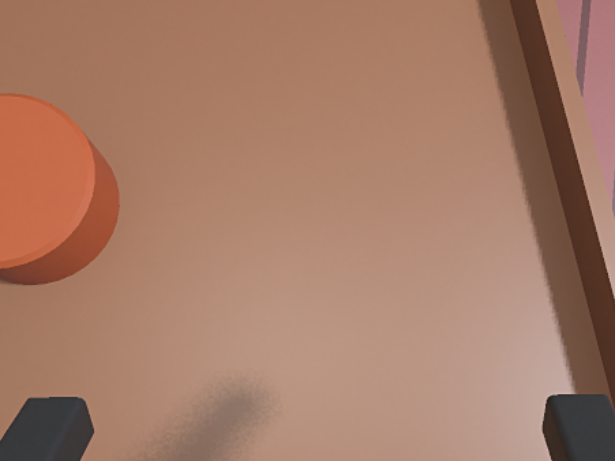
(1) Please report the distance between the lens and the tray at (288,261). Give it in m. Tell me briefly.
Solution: Looks like 0.193m.
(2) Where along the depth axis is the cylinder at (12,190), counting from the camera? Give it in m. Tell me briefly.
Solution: Around 0.170m.
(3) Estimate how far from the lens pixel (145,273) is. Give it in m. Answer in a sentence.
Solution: It's roughly 0.191m from the lens.
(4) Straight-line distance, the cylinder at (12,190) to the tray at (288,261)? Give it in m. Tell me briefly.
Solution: Around 0.074m, point to point.
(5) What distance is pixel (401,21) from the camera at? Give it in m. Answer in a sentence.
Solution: That's 0.213m.
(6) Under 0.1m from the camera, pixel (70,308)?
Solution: No
